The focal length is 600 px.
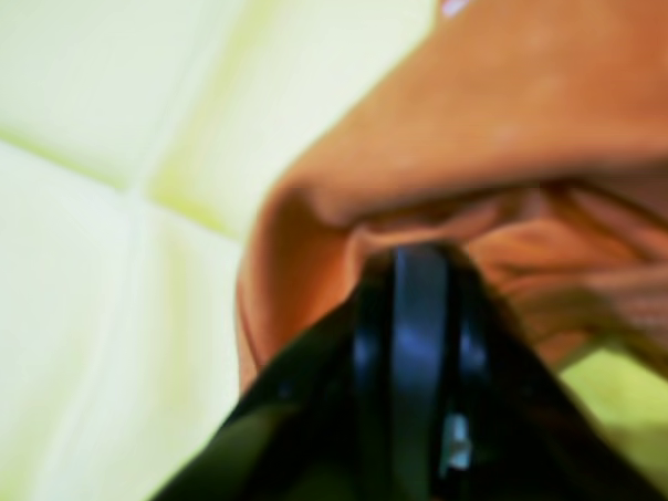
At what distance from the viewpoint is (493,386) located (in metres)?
0.08

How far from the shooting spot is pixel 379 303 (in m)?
0.10

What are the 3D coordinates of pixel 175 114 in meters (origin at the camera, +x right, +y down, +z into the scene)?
(-0.048, -0.042, 0.200)

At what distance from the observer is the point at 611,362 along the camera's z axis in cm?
11.2

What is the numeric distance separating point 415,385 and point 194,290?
10.1 cm

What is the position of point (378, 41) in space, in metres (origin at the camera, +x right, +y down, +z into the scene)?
(0.013, -0.055, 0.164)

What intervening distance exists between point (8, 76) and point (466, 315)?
9.05 inches

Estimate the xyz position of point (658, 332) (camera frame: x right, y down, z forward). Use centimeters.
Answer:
(6.0, 1.5, 10.4)

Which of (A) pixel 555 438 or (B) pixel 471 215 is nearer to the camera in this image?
(A) pixel 555 438

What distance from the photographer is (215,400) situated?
16.5cm

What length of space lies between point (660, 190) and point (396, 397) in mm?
67

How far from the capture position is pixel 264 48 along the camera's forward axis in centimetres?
18.5

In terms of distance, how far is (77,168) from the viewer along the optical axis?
22.1cm

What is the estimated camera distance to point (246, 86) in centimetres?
18.6

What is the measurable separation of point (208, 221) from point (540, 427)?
0.426 feet

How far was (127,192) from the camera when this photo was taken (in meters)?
0.20

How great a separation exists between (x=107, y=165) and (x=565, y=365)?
16.2cm

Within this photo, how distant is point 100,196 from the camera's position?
0.693 feet

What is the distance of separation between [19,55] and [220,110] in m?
0.11
